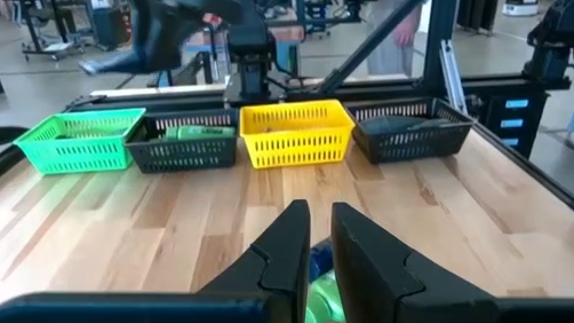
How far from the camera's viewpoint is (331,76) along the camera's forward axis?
2.406 feet

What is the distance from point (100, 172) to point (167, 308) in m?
0.560

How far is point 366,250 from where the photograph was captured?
7.5 centimetres

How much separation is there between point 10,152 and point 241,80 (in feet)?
1.316

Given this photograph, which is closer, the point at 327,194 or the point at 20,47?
the point at 327,194

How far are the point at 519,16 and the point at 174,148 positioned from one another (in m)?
5.832

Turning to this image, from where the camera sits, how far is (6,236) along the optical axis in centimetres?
40.9

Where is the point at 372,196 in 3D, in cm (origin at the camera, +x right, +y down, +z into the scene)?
(10.3, 4.2, 44.6)

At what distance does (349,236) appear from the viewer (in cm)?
8.5

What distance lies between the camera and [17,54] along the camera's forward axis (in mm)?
5176

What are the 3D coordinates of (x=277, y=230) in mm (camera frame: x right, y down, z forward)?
(-2, 16, 85)

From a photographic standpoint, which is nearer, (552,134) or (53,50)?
(552,134)

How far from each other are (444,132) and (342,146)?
0.138m

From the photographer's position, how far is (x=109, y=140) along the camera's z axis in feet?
1.652

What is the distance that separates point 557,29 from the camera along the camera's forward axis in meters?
0.694

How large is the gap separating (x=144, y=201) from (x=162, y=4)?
236 mm

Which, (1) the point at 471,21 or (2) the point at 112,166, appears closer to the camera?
(2) the point at 112,166

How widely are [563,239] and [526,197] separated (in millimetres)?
76

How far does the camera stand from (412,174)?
48.9 centimetres

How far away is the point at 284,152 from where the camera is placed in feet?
1.656

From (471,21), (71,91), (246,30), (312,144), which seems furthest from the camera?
(471,21)

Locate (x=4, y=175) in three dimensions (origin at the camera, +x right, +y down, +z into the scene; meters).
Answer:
(-0.413, 0.021, 0.538)

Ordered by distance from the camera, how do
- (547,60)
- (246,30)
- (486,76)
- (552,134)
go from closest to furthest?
(246,30) → (547,60) → (486,76) → (552,134)
